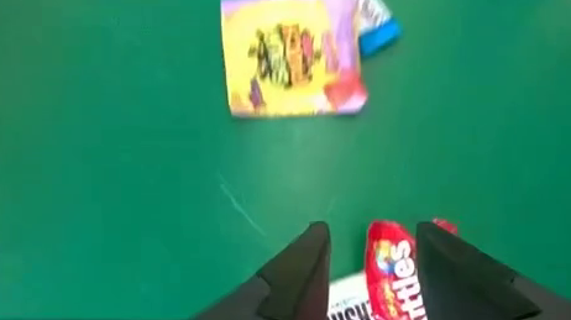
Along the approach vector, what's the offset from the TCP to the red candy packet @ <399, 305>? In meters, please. 0.08 meters
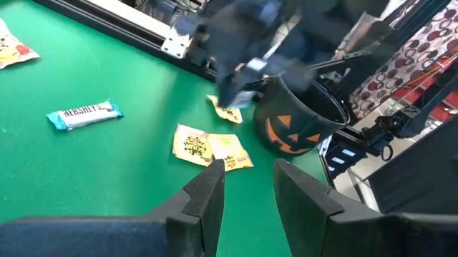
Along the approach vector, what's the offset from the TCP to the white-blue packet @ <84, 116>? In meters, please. 0.22 meters
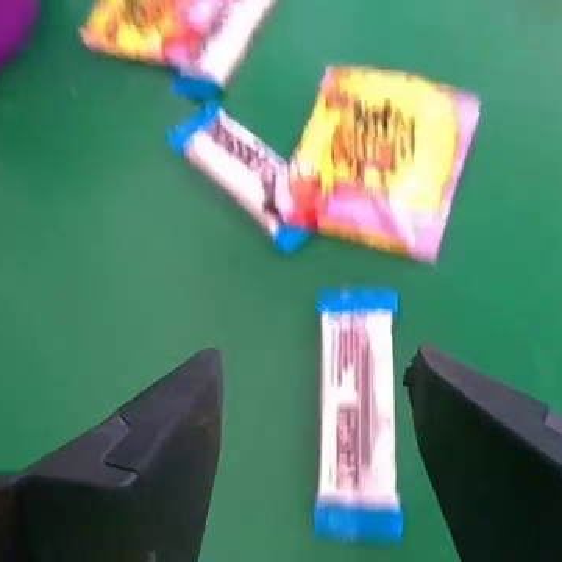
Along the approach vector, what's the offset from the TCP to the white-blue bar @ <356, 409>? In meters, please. 0.07 meters
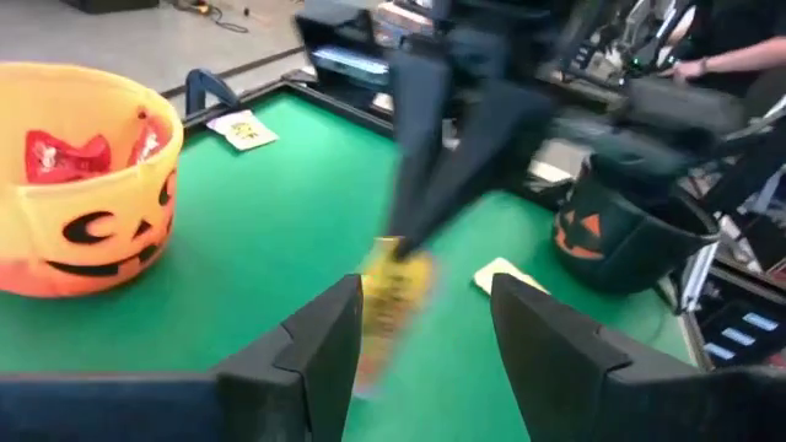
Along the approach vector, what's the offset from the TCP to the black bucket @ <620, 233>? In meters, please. 0.34 meters
